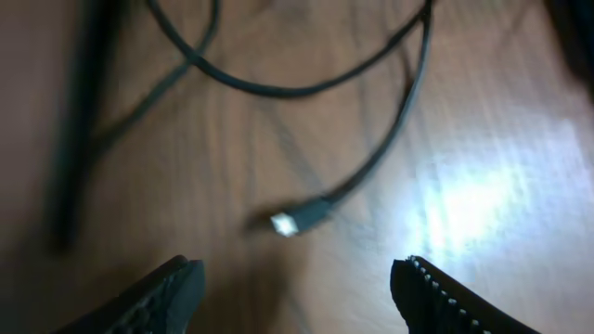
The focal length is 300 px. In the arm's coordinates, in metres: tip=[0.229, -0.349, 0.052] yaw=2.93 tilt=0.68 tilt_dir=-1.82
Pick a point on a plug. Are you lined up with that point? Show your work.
Plug: pixel (296, 221)
Where the gripper would land if lowered vertically: (293, 259)
Gap right in the image: about 0.002 m
Gap up in the image: about 0.019 m
Image right, in the arm's axes = (cos(yaw), sin(yaw)) = (cos(2.93), sin(2.93)) = (-0.978, 0.210)
Image up, in the arm's axes = (-sin(yaw), cos(yaw)) = (-0.210, -0.978)
Move = gap right * image right + gap up * image up = 0.002 * (-0.978, 0.210) + 0.019 * (-0.210, -0.978) = (-0.006, -0.018) m
New position = tip + move = (0.229, -0.349) + (-0.006, -0.018) = (0.223, -0.367) m
Length of the move = sqrt((-0.006)^2 + (-0.018)^2) = 0.019 m
Lined up (within 0.02 m)? 0.019 < 0.02, so yes
